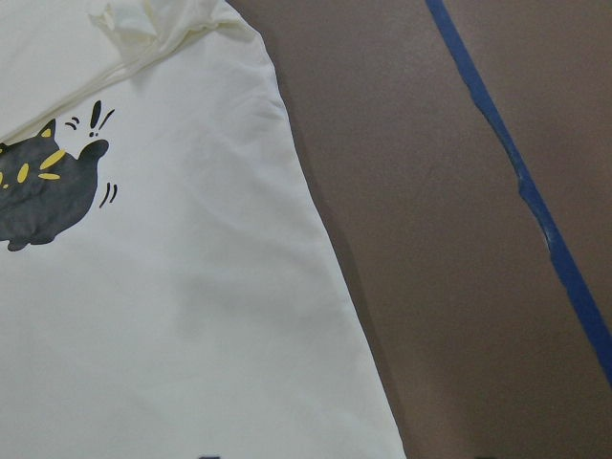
Looking through the camera, the point at [12, 168] is about forty centimetres away.
When the point at [113, 63] and the point at [397, 240] are compared by camera distance, the farther is the point at [113, 63].
The z-distance from the camera to the point at [129, 28] is thirty-nine centimetres.
The point at [64, 105] and the point at [206, 313] differ in depth, and the closer of them is the point at [206, 313].
The point at [341, 137] appears at a camera distance of thirty centimetres.
Straight-line distance, the point at [341, 137] to the point at [64, 105]: twenty-seven centimetres.
